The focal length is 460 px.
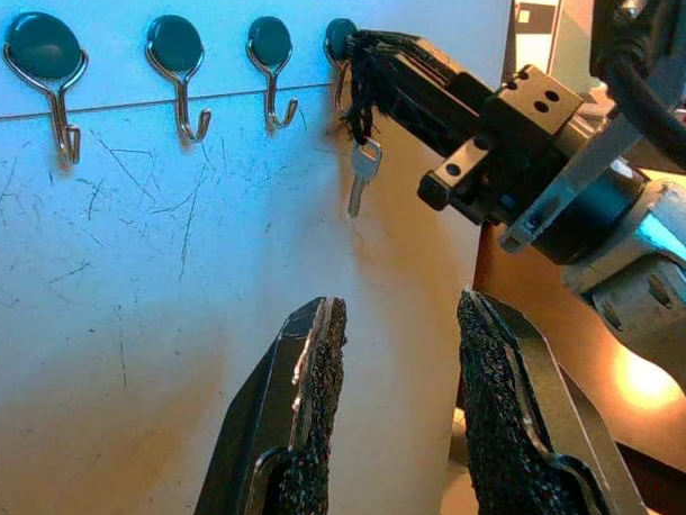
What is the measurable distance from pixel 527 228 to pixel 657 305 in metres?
0.053

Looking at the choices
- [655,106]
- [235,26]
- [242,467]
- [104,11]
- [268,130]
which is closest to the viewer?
[242,467]

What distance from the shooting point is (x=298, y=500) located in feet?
0.219

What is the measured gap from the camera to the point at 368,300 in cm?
29.9

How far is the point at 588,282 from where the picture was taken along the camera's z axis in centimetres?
18.5

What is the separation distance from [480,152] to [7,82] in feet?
0.514

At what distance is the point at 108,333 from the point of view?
18.4 centimetres

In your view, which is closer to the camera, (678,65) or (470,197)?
(678,65)

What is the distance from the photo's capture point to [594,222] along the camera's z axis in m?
0.174

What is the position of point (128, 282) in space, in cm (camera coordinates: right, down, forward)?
(-8.6, 1.0, 18.4)

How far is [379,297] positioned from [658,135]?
0.210 meters

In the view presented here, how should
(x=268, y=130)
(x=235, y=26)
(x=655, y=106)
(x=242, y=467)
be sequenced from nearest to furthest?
1. (x=242, y=467)
2. (x=655, y=106)
3. (x=235, y=26)
4. (x=268, y=130)

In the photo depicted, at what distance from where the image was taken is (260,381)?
8.0cm

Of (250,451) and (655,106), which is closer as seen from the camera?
(250,451)

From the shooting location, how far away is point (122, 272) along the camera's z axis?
181mm

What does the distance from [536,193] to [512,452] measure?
13.1cm

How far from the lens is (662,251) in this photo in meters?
0.159

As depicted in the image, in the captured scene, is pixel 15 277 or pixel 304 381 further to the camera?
pixel 15 277

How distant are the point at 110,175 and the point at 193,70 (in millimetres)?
50

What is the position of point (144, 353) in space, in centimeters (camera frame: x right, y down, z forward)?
(-8.6, 4.1, 19.8)

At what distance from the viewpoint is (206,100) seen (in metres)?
0.181

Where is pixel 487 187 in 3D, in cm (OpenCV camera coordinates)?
(5.9, -2.9, 18.6)

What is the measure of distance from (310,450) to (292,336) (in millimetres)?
22
